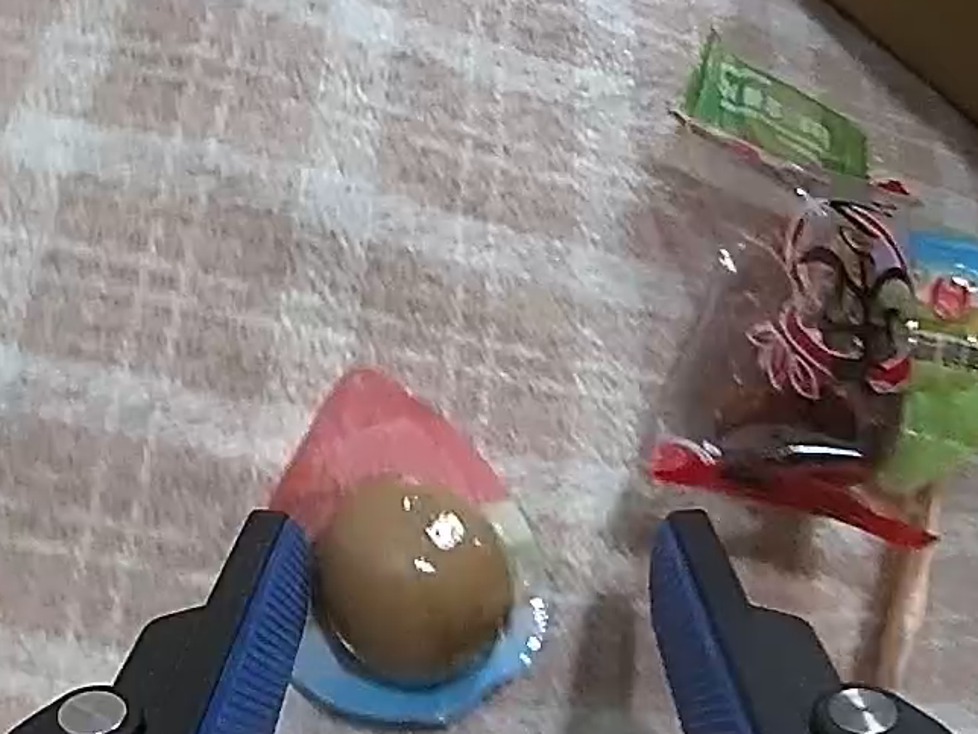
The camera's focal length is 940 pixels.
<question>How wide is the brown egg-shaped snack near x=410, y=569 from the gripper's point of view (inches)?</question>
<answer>That'd be about 1.0 in.</answer>
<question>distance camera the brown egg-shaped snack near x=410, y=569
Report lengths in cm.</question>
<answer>11.6 cm, roughly.</answer>
